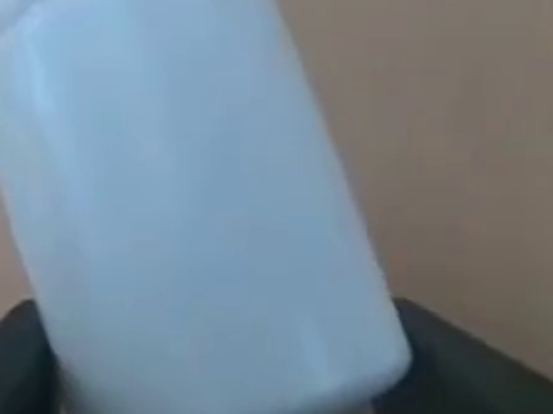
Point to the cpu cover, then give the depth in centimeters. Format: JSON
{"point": null, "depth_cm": null}
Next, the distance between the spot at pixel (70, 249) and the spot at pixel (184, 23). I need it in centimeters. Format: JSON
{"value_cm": 2.9}
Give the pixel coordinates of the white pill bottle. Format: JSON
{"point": [167, 152]}
